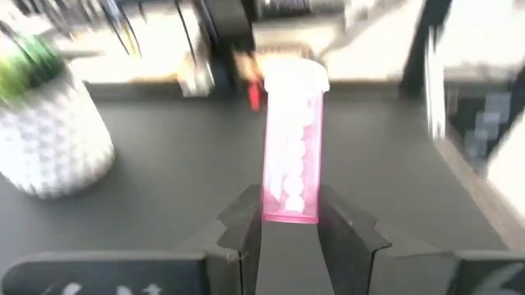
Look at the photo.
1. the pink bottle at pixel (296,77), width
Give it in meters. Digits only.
0.021
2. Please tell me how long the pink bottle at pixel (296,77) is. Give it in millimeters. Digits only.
61
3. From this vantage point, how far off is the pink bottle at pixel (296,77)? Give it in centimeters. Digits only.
10.2
